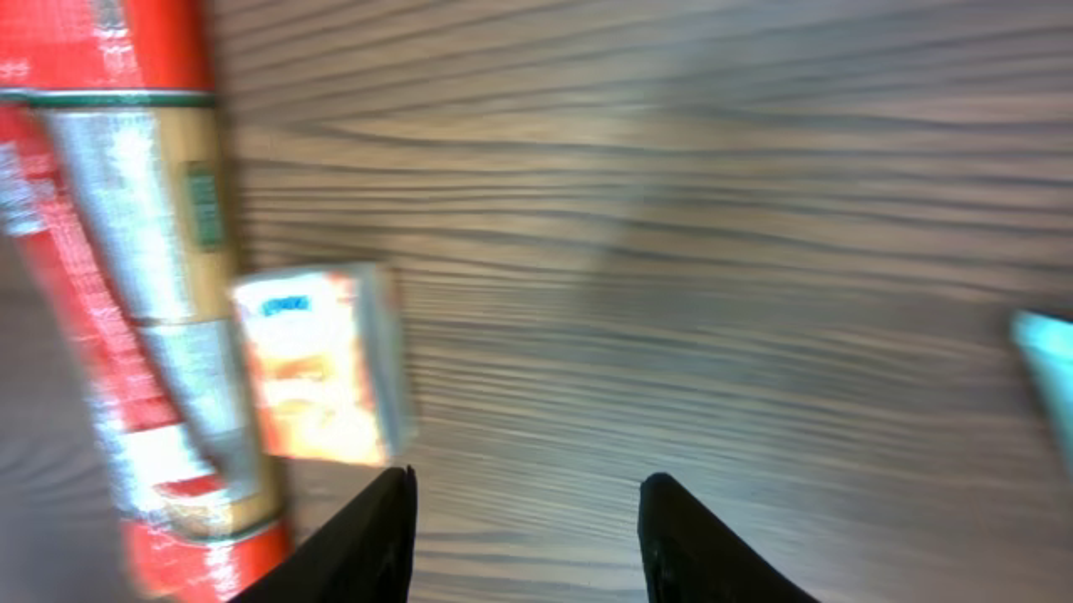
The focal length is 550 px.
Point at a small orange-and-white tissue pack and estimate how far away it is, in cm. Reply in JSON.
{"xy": [319, 310], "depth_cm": 18.7}
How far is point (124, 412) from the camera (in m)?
0.21
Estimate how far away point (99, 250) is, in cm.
19.5
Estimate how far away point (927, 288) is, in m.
0.15
